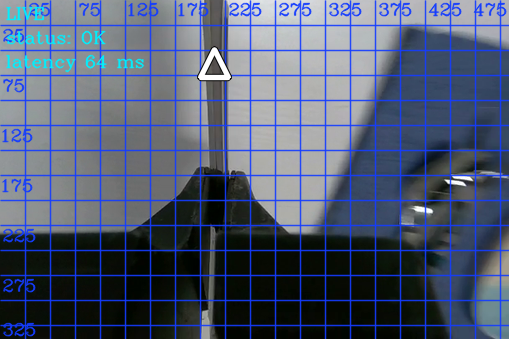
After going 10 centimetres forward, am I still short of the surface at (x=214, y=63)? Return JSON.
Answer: {"value": false}
